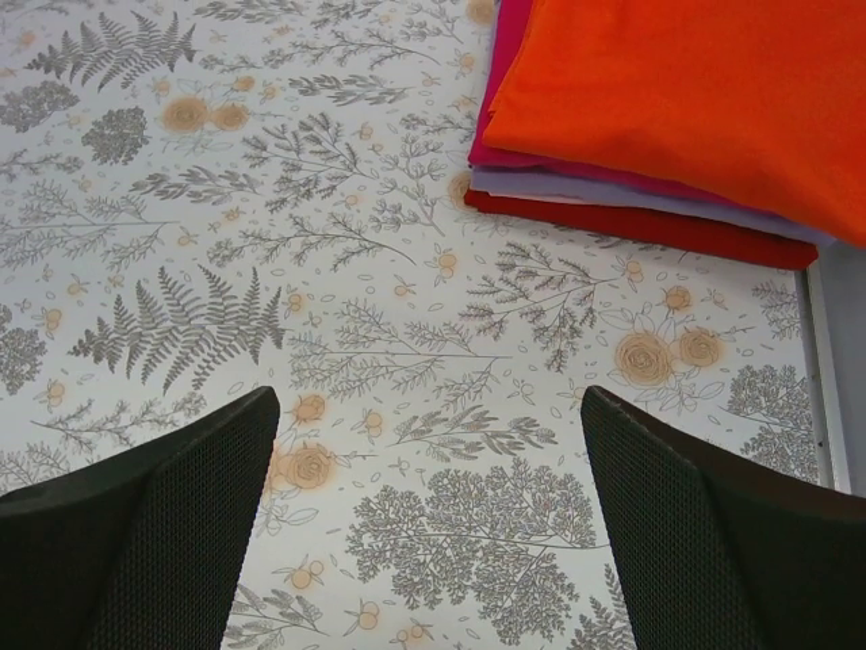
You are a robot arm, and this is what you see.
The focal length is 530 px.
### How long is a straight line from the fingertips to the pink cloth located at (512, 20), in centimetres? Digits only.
34.6

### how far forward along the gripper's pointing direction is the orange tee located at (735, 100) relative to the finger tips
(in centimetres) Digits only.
22.2

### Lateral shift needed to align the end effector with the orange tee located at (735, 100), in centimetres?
17.8 to the right

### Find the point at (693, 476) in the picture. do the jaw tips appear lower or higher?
higher

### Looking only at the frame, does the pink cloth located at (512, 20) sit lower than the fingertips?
no

